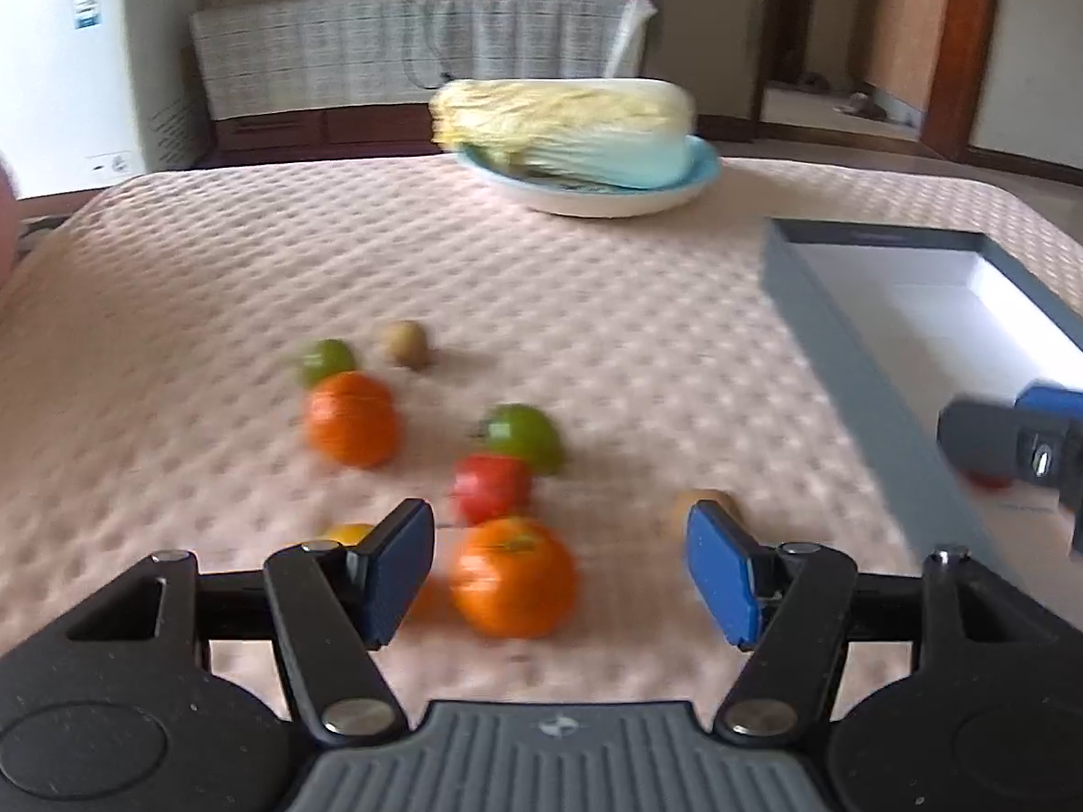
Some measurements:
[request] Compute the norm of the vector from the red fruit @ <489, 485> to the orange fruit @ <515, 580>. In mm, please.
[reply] 42 millimetres
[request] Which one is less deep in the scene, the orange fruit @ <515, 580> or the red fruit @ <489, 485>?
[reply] the orange fruit
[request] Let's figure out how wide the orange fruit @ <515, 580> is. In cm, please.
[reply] 3.9 centimetres
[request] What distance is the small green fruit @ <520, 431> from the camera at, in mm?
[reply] 257 millimetres
